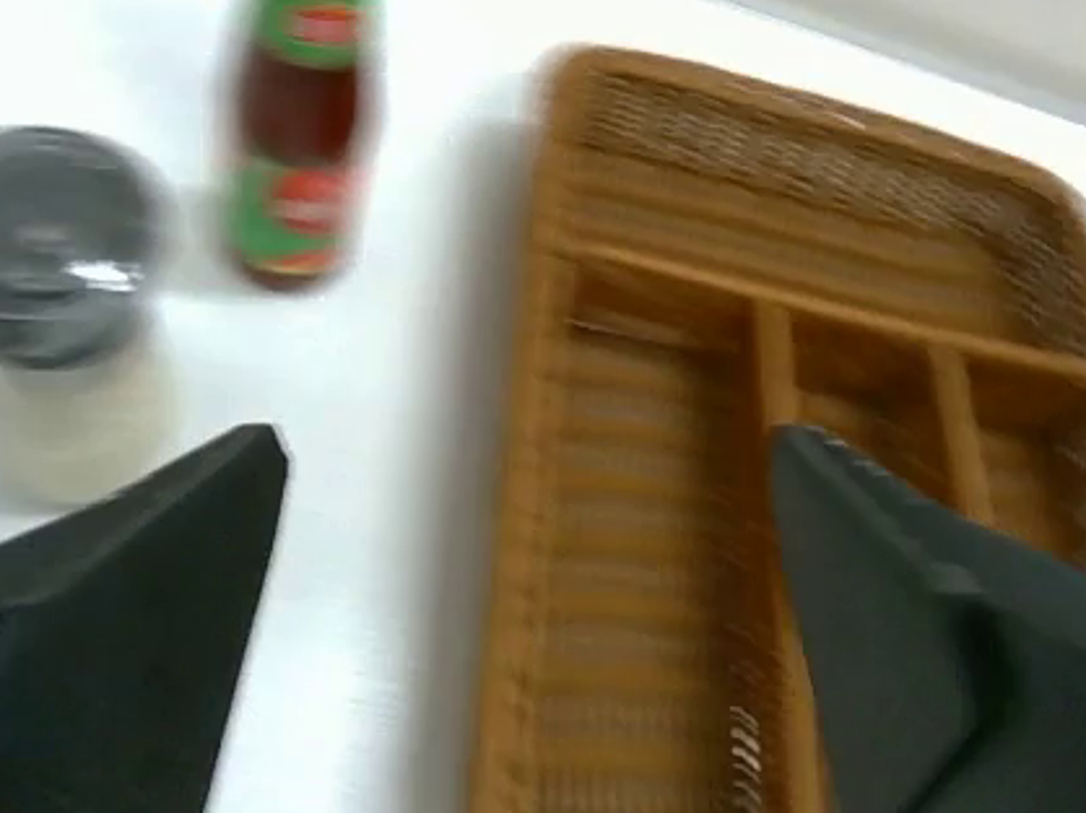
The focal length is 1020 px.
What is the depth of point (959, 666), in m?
0.079
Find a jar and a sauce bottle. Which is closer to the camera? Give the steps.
Jar: pixel (35, 219), depth ≈ 26.5 cm
Sauce bottle: pixel (300, 128), depth ≈ 34.2 cm
Compare the depths: 26.5 < 34.2
Answer: jar
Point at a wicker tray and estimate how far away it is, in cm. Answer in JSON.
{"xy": [757, 255], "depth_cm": 49.8}
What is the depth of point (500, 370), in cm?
43.2
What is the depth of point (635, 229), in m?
0.482
